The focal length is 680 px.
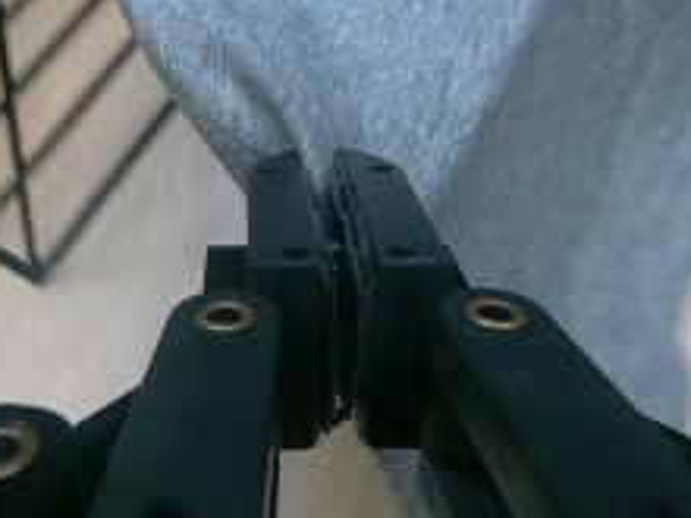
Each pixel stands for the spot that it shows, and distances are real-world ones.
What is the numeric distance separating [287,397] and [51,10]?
0.844 ft

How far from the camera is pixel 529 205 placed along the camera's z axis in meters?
0.183

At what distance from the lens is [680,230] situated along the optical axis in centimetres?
22.2

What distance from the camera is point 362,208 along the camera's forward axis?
0.315 ft

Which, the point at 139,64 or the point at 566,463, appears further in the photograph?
the point at 139,64

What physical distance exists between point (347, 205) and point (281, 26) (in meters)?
0.044

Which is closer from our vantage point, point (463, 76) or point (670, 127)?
point (463, 76)

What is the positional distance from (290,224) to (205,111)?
3.8 centimetres

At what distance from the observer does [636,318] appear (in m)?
0.209

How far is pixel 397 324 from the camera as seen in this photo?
86 millimetres

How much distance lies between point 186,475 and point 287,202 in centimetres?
5.3

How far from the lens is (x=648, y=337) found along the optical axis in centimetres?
20.8

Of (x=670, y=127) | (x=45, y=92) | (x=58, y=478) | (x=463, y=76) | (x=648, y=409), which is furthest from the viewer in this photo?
(x=45, y=92)

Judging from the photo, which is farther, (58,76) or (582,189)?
(58,76)

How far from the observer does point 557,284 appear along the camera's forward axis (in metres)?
0.202

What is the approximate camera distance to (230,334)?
72mm

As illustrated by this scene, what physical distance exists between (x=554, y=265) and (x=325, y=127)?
10.4 cm

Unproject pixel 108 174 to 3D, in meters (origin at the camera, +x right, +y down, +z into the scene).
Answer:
(-0.087, -0.031, 0.241)

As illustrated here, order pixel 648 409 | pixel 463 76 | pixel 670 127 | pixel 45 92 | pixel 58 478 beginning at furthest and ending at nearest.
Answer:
pixel 45 92, pixel 670 127, pixel 648 409, pixel 463 76, pixel 58 478

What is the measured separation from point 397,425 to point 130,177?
18.0cm

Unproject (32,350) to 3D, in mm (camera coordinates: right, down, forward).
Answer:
(-101, 30, 212)

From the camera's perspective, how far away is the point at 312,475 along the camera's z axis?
0.195 metres

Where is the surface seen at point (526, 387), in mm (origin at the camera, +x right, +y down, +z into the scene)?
(16, 12, 66)
